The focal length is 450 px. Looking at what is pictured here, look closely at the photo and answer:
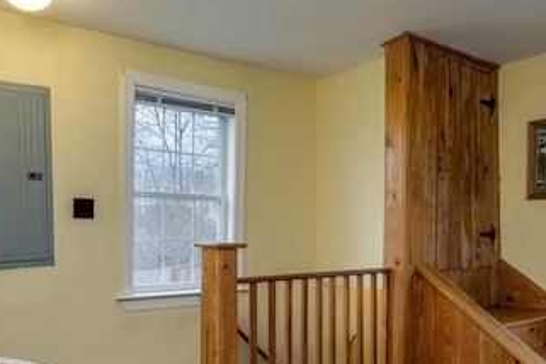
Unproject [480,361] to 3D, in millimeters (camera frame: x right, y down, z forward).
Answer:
(1204, 1074, 2696)

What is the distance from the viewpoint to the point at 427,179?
3.19m

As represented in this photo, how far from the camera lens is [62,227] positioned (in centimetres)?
270

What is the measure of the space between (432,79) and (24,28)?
263cm

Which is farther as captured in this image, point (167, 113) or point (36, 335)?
point (167, 113)

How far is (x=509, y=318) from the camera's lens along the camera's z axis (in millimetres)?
3076

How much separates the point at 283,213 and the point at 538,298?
1965 mm

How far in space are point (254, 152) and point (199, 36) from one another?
3.21 feet

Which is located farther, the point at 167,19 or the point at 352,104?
the point at 352,104

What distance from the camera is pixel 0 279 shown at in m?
2.45

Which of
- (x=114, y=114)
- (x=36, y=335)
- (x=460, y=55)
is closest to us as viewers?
(x=36, y=335)

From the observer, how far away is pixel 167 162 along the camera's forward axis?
129 inches

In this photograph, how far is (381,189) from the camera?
3548mm

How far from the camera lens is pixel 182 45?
325 centimetres

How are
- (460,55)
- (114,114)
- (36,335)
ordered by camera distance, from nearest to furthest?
(36,335)
(114,114)
(460,55)

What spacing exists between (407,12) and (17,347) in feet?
9.99

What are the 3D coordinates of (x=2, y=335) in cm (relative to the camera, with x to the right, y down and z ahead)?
(-160, 91, 240)

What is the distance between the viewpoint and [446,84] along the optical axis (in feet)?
11.2

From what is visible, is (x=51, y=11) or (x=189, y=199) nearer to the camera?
(x=51, y=11)

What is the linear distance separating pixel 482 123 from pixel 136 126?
254 centimetres

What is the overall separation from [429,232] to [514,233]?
0.88m

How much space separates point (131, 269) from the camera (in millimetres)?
2948

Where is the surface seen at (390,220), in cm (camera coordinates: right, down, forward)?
(76, 28, 313)
